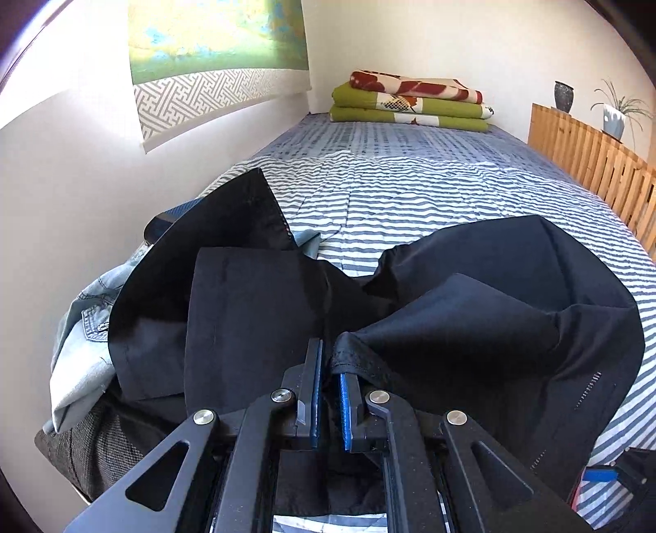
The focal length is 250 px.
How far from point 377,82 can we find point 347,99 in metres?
0.18

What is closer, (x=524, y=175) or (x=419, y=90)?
(x=524, y=175)

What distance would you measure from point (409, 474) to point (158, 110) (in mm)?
692

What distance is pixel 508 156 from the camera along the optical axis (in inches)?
30.59

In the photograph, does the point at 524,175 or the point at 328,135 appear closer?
the point at 524,175

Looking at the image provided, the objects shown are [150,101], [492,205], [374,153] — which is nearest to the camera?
[150,101]

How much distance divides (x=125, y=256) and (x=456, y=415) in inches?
23.79

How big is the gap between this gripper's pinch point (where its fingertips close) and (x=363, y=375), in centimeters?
4.2

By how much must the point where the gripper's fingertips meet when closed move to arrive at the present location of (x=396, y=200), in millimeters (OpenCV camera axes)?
(155, -216, 417)

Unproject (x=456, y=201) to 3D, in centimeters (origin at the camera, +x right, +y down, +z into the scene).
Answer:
(30.1, -18.7, 52.9)

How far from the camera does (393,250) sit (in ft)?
1.11

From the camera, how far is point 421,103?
988 mm

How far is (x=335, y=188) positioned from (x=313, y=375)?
1.945 feet

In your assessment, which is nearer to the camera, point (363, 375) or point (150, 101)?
point (363, 375)

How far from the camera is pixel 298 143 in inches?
37.64

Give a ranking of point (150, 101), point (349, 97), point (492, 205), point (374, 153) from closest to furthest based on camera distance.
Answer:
point (150, 101)
point (492, 205)
point (374, 153)
point (349, 97)

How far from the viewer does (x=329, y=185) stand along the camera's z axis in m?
0.63

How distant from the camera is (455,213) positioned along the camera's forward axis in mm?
494

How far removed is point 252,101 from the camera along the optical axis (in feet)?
2.48

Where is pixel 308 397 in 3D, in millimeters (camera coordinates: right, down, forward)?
(-6, 37, 76)

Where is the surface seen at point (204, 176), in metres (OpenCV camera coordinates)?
(-0.366, -0.310, 0.654)

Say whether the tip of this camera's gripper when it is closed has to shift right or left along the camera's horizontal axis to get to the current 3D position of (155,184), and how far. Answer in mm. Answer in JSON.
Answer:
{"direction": "left", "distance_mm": 408}

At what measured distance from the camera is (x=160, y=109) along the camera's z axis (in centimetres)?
39.8

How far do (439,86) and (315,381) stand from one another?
4.695ft

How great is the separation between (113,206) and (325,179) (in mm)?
533

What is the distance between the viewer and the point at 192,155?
22.89 inches

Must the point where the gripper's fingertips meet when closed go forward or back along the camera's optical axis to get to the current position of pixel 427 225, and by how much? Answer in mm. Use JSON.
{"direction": "forward", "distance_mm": 344}
